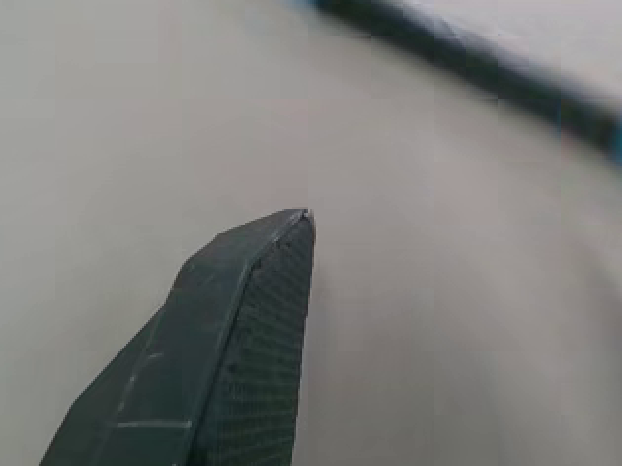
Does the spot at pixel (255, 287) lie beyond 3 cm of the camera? Yep.
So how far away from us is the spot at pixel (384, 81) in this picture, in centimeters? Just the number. 16.9
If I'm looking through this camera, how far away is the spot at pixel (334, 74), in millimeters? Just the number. 170
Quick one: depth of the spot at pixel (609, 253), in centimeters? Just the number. 13.9
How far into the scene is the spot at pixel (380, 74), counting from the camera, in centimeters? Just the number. 17.1
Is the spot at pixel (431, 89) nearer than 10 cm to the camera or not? Nope.
